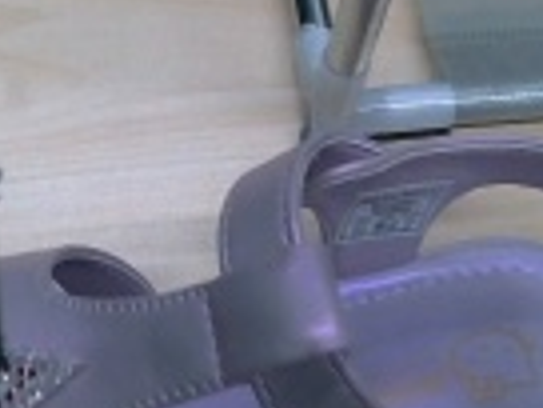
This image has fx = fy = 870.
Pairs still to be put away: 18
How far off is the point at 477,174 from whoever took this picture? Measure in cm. 16.3 centimetres
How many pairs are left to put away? There are 18 pairs left to put away.
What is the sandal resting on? The sandal is on a light wood-look surface.
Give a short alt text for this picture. Close-up of footwear on pale wood
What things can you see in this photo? There is a purple strappy sandal, some grey and black rods, and a grey-green piece at the top, all over a pale wooden surface.
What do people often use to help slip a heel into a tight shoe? A shoehorn
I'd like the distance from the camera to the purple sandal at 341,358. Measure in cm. 11.5 centimetres
